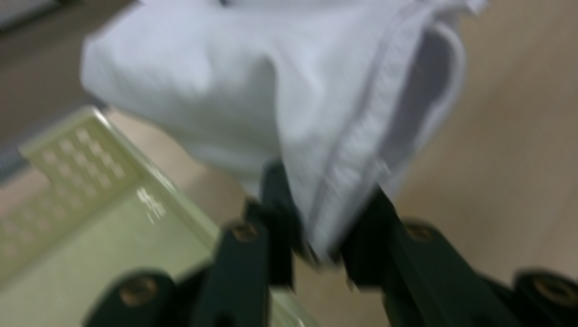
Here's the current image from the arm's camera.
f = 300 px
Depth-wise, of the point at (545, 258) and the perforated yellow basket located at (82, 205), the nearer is the point at (545, 258).
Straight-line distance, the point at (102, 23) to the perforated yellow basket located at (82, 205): 136.9 cm.
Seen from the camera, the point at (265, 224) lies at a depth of 7.7 cm.
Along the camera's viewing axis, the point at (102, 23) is 129.7 cm out.
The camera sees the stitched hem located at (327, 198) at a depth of 7.5 cm.
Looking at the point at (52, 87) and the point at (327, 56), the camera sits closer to the point at (327, 56).
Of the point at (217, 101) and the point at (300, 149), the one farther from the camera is the point at (217, 101).
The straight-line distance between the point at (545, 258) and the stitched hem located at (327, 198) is 17.9 cm.
